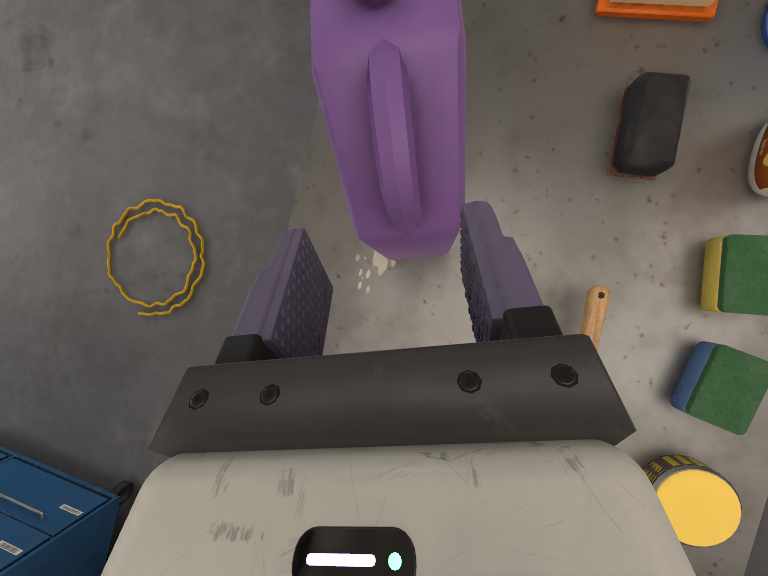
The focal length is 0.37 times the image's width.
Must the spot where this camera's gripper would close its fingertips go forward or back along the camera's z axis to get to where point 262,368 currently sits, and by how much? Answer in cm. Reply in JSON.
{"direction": "back", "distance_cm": 5.8}

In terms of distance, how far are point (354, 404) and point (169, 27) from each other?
2.25 metres

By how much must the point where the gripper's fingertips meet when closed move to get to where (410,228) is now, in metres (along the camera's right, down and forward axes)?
(0.020, -0.033, 0.116)

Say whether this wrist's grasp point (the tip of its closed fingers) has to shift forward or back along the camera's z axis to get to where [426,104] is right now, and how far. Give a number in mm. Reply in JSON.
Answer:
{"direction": "forward", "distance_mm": 66}

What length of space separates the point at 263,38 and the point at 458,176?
1.76m

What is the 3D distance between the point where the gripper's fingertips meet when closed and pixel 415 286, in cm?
32.6

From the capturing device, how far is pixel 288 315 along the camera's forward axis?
99 millimetres

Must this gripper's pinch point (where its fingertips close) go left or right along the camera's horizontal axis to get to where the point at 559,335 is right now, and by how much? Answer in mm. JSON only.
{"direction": "right", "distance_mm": 35}

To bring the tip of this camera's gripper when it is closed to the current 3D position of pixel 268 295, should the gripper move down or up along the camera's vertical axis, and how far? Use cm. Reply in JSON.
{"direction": "down", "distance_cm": 1.8}

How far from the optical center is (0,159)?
168.7 centimetres

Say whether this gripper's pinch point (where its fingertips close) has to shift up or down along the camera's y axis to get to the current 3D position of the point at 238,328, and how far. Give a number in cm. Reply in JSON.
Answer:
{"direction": "down", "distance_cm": 2.8}

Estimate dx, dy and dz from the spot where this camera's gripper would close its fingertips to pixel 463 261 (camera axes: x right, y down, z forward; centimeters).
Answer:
(3.0, 0.5, -1.0)

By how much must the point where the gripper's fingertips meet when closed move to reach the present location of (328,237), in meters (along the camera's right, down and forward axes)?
(-0.089, -0.063, 0.344)

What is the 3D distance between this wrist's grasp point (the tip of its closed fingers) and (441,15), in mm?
151

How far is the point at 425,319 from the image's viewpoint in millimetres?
451

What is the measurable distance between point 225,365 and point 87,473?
234.0 centimetres

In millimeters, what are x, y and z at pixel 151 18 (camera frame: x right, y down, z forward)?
(-1183, -1371, 1543)

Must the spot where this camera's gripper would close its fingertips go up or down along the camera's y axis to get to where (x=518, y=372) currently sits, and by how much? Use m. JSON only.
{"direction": "down", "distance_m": 0.032}

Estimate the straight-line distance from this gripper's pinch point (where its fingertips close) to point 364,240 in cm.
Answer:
15.0

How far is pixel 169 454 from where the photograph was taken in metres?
0.07
